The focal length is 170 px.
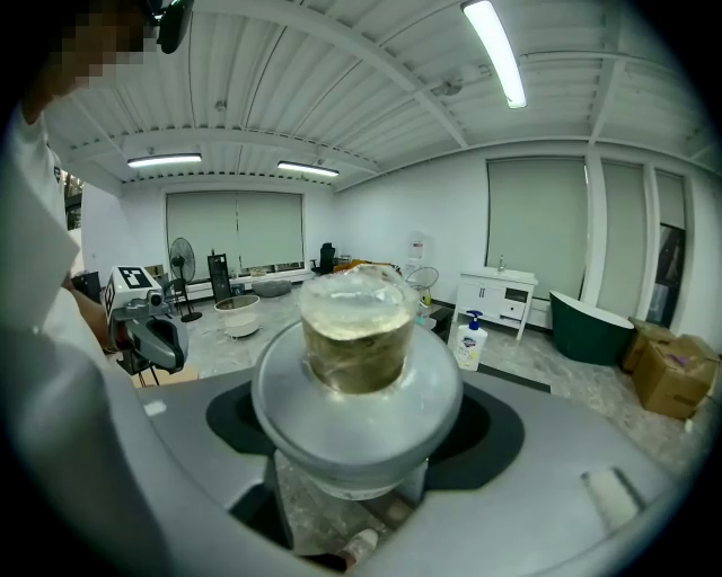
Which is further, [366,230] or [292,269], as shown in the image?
[292,269]

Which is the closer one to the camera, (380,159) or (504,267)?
(504,267)

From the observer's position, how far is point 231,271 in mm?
3828

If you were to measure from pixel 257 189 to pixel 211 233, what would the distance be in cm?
162.0

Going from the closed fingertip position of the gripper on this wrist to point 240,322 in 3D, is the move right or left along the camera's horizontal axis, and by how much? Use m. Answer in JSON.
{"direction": "left", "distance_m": 1.624}

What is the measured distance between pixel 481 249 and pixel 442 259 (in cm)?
70.3

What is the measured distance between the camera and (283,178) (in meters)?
3.898

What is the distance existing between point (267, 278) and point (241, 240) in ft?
4.034

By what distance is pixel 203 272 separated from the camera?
3369 millimetres

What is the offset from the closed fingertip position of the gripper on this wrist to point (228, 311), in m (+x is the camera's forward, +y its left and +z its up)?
(1.683, 1.650, -0.289)

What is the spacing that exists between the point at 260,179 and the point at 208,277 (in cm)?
282.8

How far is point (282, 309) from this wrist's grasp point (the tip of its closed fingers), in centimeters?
324.1

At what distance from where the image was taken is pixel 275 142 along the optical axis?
2.020m

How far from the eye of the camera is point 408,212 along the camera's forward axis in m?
3.284

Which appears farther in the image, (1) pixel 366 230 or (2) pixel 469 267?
(1) pixel 366 230

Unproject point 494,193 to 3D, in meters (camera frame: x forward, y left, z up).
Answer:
(2.108, -2.110, 1.446)

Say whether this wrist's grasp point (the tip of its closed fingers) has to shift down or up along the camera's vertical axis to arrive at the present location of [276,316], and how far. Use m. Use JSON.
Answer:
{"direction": "down", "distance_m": 0.491}

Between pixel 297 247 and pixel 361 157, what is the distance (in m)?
3.022

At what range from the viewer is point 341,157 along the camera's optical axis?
277.4 cm

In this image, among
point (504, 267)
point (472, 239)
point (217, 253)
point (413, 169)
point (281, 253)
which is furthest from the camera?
point (281, 253)

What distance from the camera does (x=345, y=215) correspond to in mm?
4771

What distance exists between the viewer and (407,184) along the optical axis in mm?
3173

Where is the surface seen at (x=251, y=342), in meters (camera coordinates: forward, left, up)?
(1.895, 1.416, -0.743)

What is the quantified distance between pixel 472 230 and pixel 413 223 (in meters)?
1.158

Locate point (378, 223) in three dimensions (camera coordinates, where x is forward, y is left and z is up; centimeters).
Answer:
(393.3, -40.0, 145.0)

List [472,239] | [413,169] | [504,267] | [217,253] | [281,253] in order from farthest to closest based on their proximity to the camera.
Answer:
[281,253], [217,253], [413,169], [472,239], [504,267]

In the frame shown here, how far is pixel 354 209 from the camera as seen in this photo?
445.0cm
